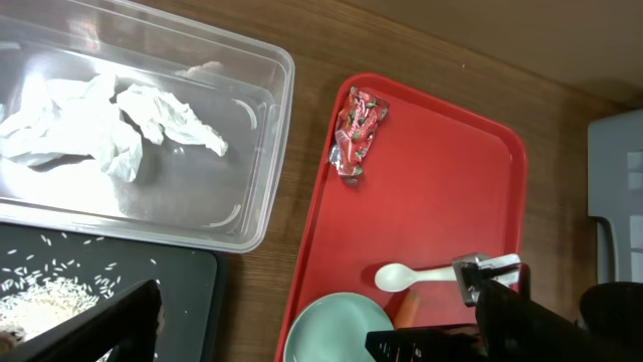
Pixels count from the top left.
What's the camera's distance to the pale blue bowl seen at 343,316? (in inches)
14 inches

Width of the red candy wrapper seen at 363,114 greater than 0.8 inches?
yep

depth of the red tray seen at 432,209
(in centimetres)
43 centimetres

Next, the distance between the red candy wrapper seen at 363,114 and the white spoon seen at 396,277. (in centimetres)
20 centimetres

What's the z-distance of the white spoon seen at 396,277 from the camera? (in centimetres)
39 centimetres

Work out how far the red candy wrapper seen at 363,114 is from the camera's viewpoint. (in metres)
0.40 metres

